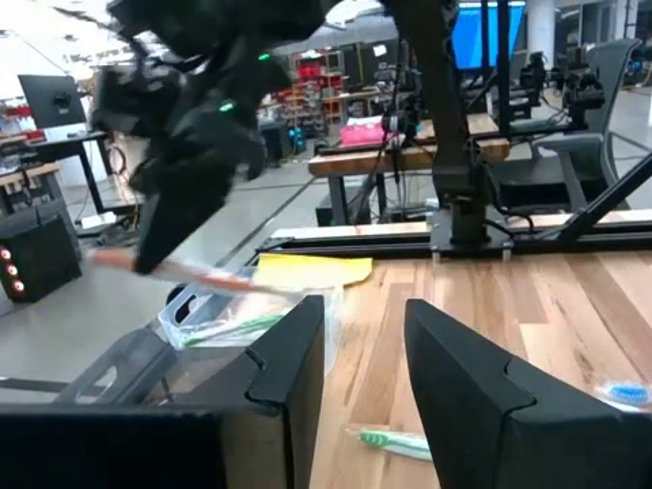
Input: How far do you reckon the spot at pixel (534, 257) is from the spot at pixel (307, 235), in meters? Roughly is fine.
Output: 0.44
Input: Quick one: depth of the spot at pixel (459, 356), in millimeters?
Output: 75
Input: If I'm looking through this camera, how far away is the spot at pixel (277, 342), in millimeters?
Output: 80
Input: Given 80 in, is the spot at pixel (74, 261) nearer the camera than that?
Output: No
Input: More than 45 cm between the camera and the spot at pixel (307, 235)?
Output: Yes
